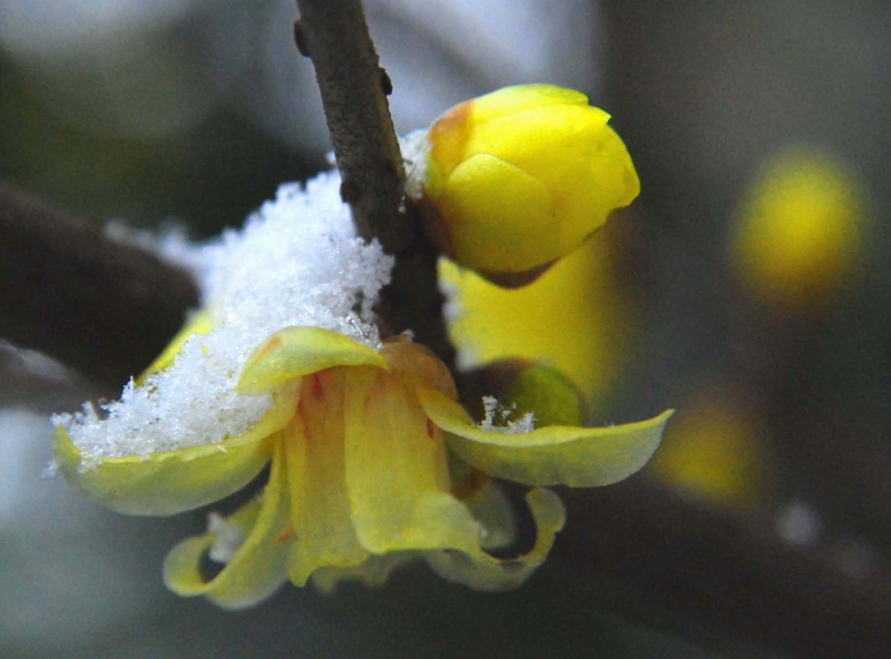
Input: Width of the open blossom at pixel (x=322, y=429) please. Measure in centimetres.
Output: 2.3 cm
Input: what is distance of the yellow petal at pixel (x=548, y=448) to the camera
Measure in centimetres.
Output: 4.6 cm
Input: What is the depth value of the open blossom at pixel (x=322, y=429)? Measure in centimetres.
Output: 5.0 cm
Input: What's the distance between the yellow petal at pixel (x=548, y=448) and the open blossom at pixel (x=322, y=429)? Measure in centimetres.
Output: 1.0 cm
